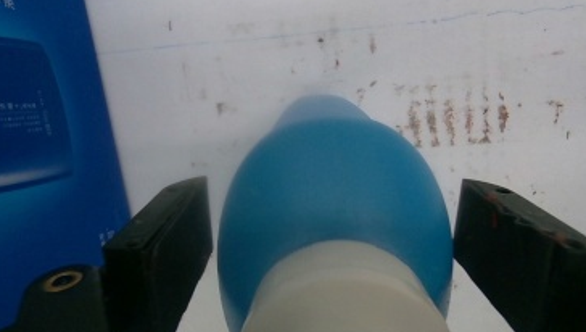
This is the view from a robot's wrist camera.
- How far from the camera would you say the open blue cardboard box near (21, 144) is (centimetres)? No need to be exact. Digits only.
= 16
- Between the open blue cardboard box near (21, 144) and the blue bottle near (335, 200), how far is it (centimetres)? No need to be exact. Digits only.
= 16
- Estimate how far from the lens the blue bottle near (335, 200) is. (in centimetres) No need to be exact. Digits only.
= 9
